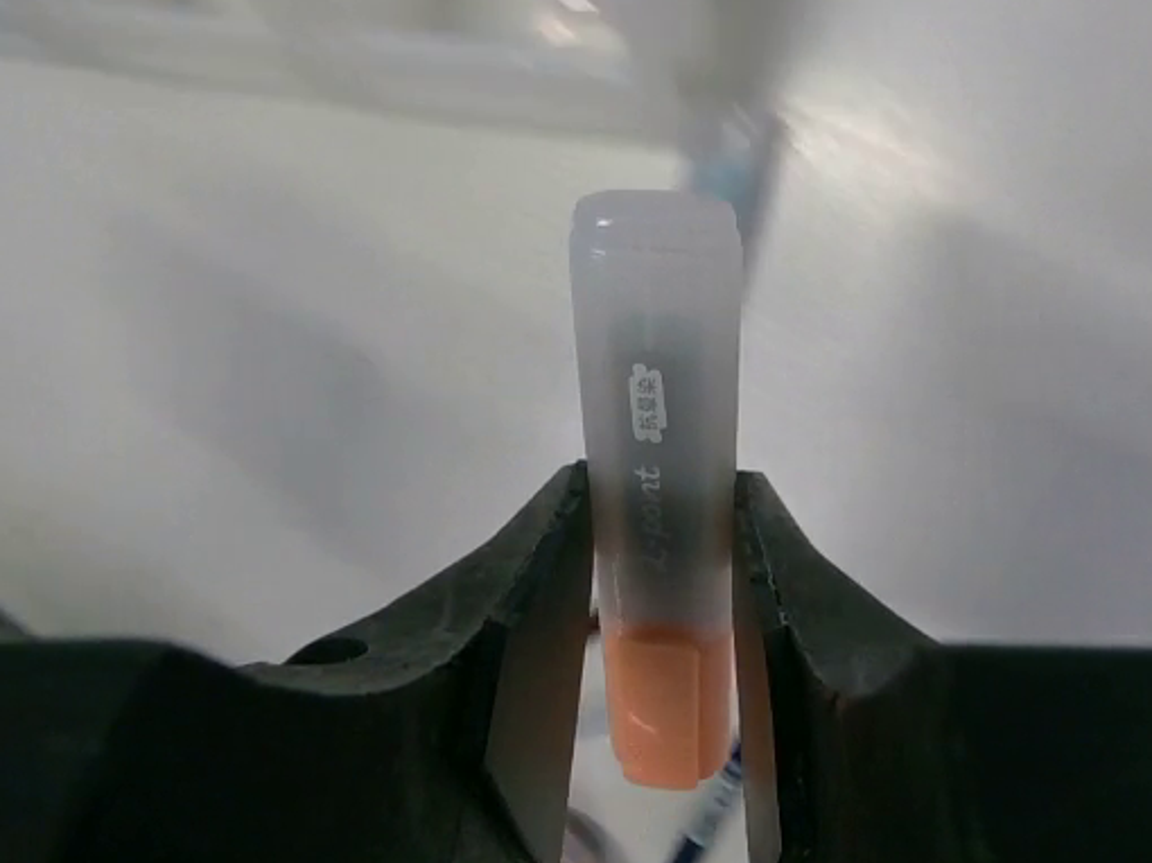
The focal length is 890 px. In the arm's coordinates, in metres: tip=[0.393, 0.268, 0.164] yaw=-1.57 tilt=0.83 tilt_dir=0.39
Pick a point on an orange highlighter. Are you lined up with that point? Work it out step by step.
Orange highlighter: at (658, 346)
Where the gripper would land if it went straight down: (662, 489)
Offset right in the image ≈ 0.009 m
Offset up in the image ≈ 0.026 m
Image right, in the arm's axes = (cos(yaw), sin(yaw)) = (cos(-1.57), sin(-1.57)) = (0.001, -1.000)
Image up, in the arm's axes = (-sin(yaw), cos(yaw)) = (1.000, 0.001)
Move = offset right × image right + offset up × image up = 0.009 × (0.001, -1.000) + 0.026 × (1.000, 0.001) = (0.026, -0.009) m
Target = tip + move = (0.393, 0.268) + (0.026, -0.009) = (0.419, 0.259) m
Length of the move = √(0.026² + (-0.009)²) = 0.028 m
Lined up (within 0.02 m)? 0.028 ≥ 0.02, so no
